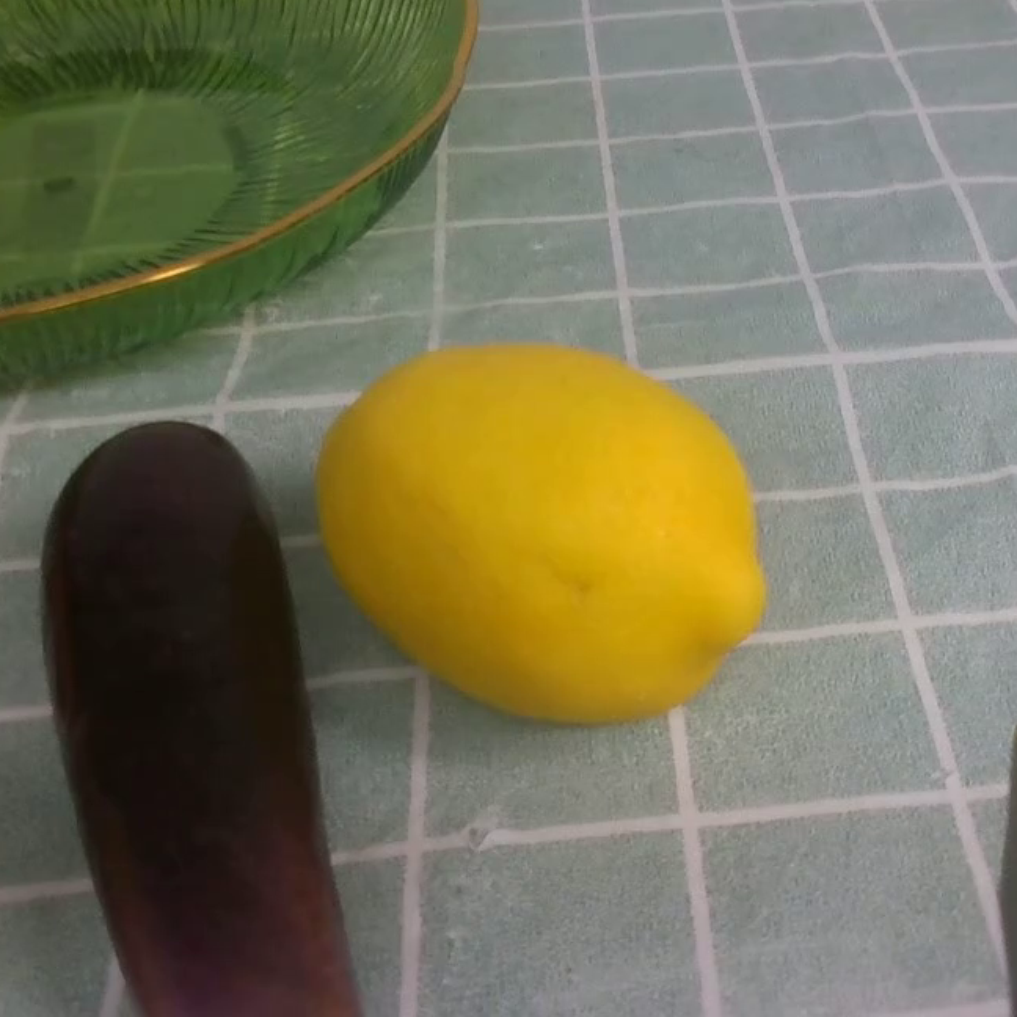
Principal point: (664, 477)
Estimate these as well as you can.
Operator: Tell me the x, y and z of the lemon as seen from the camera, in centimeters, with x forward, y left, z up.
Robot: 23.2, 2.0, -1.0
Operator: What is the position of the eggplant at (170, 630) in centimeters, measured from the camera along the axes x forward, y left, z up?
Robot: 22.2, 7.7, -2.4
